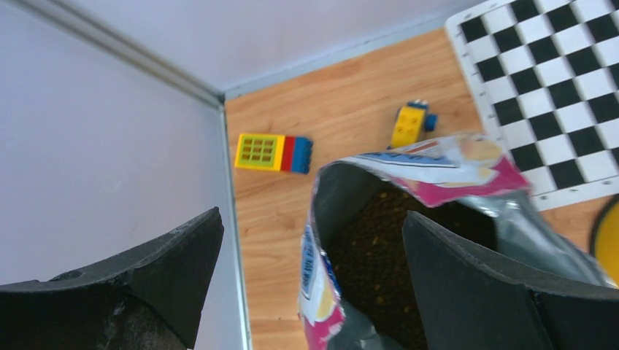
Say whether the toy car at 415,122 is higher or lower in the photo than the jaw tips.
Higher.
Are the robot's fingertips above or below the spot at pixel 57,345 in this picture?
Above.
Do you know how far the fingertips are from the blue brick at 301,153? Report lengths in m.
0.406 metres.
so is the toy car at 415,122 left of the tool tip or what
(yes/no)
No.
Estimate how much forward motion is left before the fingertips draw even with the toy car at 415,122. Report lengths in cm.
25.4 centimetres.
